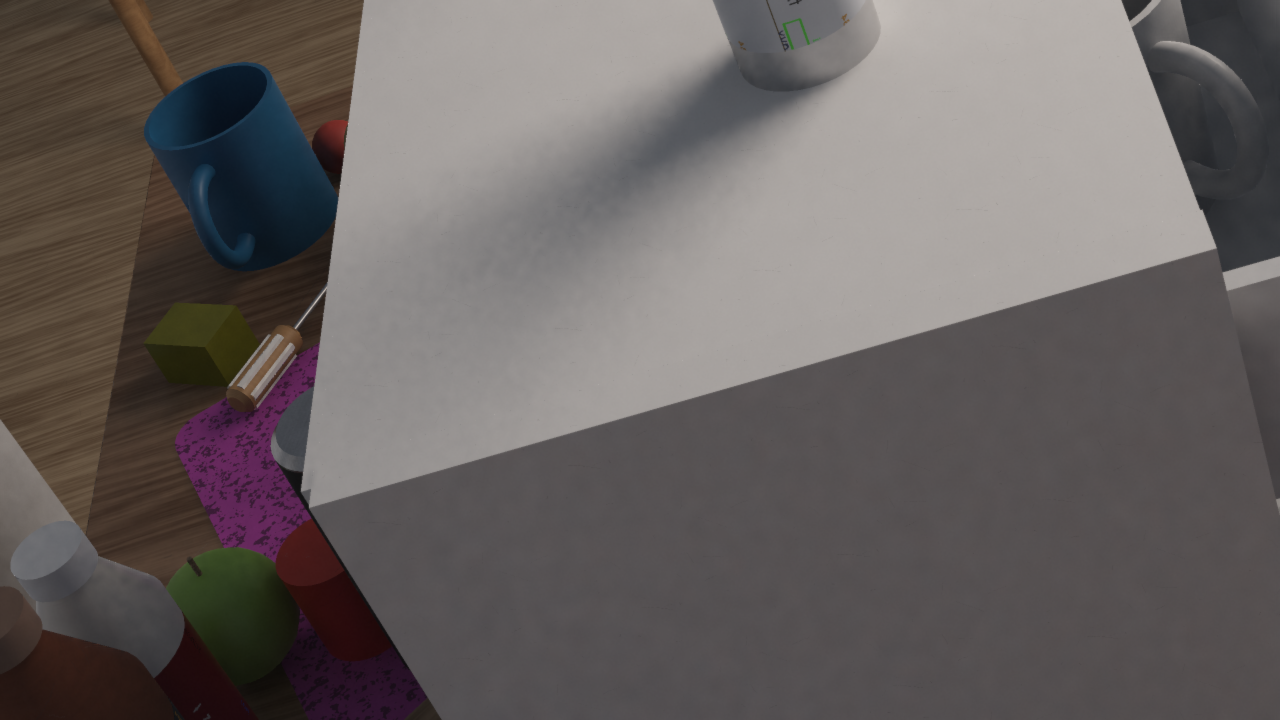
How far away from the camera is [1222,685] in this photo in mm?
680

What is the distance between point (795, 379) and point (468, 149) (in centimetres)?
18.3

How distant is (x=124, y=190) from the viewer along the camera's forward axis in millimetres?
2796

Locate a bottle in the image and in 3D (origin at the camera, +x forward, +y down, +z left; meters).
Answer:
(124, 618), at (0.856, 0.099, 0.198)

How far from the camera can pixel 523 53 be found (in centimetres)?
76.6

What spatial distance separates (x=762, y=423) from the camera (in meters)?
0.606

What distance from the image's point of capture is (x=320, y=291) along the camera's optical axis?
1166 millimetres

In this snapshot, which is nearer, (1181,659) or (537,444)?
(537,444)

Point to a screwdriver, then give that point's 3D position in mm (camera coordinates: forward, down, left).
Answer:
[268,363], at (1127, 2, 188)

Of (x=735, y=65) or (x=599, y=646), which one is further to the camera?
(x=735, y=65)

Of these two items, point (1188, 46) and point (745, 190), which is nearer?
point (745, 190)

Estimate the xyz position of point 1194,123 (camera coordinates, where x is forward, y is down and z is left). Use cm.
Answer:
(74.9, -7.9, -18.6)

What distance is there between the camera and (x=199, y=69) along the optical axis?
296.7 centimetres

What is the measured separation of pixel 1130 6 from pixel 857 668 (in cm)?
26.0

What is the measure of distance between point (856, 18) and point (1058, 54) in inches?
2.54

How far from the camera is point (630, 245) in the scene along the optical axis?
66.2 centimetres

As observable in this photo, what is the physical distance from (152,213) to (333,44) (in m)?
1.619

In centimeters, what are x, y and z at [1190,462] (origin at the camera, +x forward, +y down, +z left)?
(62.0, 2.8, -15.3)

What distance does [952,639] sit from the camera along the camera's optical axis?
66.3cm
